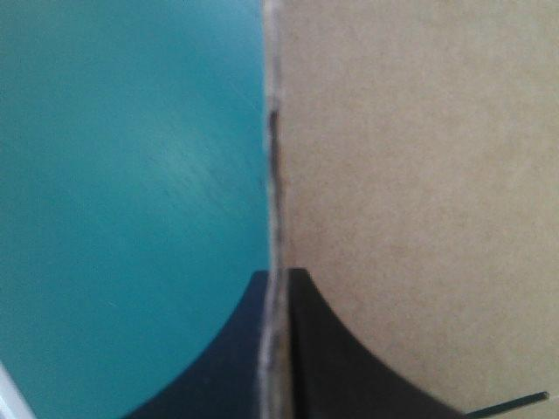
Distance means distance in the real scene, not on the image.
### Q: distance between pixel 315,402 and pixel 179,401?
Close to 2.0 cm.

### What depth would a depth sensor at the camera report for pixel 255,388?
The camera is 6.5 cm from pixel 255,388.

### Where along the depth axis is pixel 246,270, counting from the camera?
Maybe 28.1 cm.

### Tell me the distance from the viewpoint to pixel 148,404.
Its depth is about 6.2 cm.

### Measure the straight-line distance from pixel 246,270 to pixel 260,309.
Approximately 19.1 cm.

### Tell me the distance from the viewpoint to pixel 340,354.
I'd estimate 7.5 cm.

